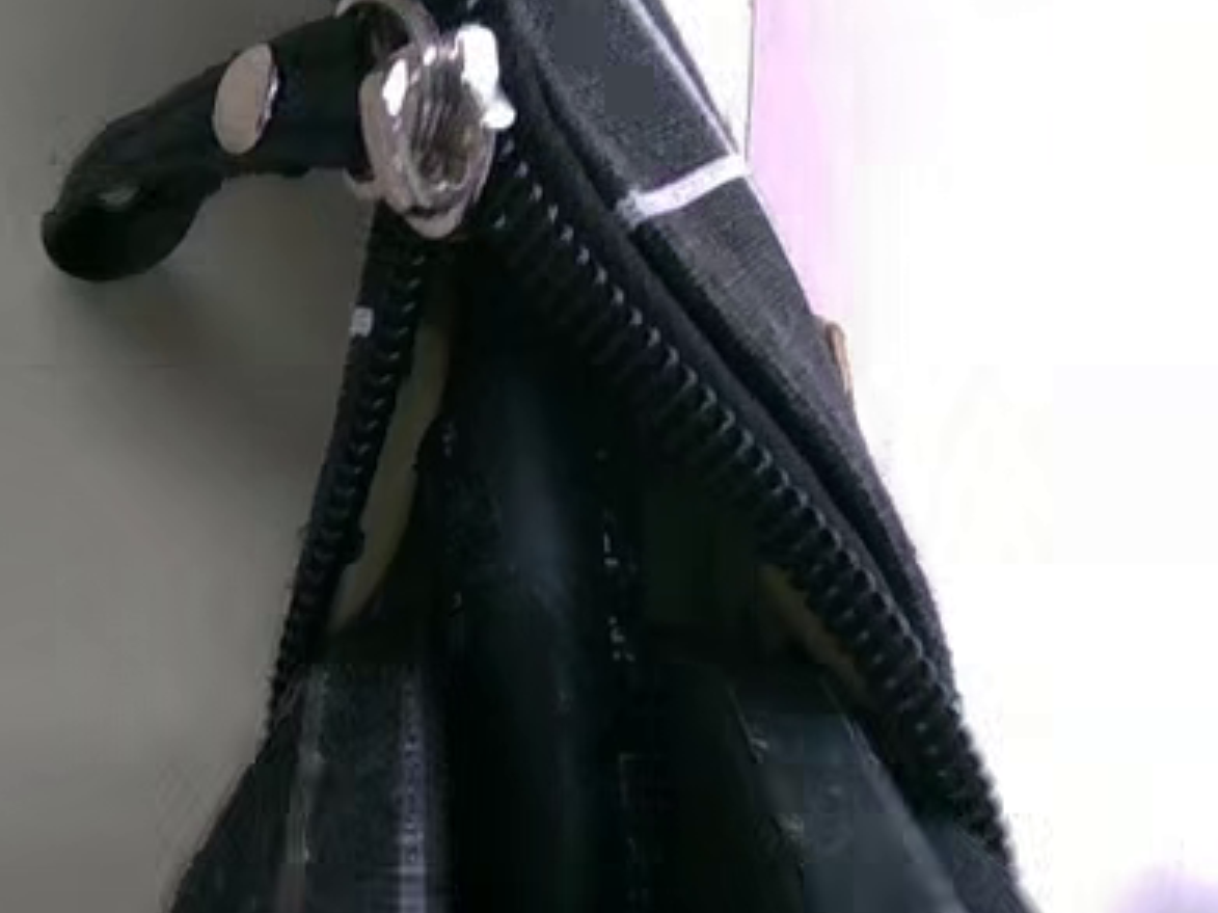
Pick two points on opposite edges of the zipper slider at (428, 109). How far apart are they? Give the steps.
Actual size ≈ 1.3 cm
Opposite edges: (421, 3), (438, 239)
Apparent size = sqrt((438 - 421)^2 + (239 - 3)^2) = 237 px
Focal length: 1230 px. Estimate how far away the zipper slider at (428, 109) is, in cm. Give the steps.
Distance = focal length * actual size / apparent size = 1230 * 1.3 / 237 = 6.7 cm
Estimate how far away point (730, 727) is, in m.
0.069
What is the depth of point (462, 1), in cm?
7.0
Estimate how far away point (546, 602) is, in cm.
7.7
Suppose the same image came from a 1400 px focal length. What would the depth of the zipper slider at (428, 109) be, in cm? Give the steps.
Distance = focal length * actual size / apparent size = 1400 * 1.3 / 237 = 7.7 cm
